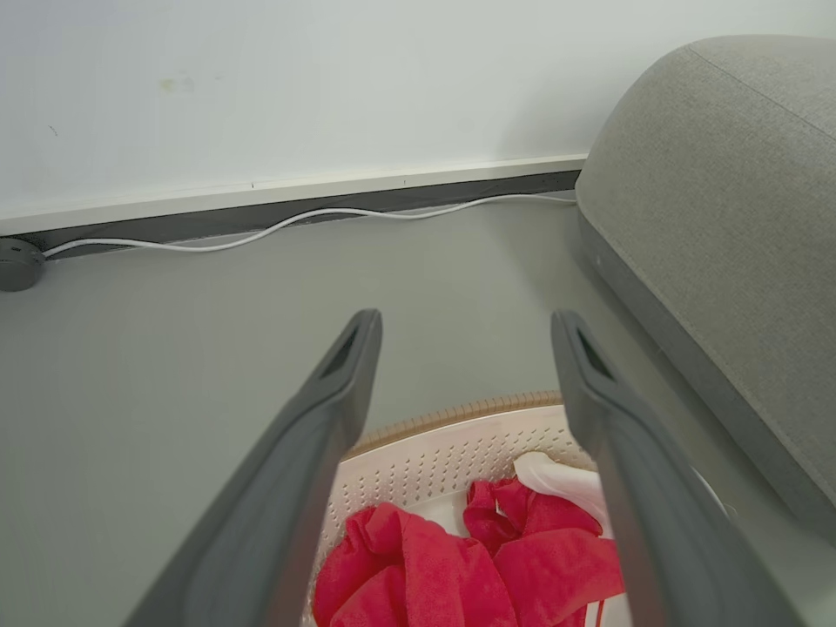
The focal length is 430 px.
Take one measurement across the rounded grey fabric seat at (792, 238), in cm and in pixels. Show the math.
Real span ≈ 48.3 cm
Edge pixels: (792, 37), (792, 512)
Apparent span = 512 − 37 = 475 px
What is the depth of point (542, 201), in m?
0.75
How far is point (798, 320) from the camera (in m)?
0.36
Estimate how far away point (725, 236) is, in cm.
40.0
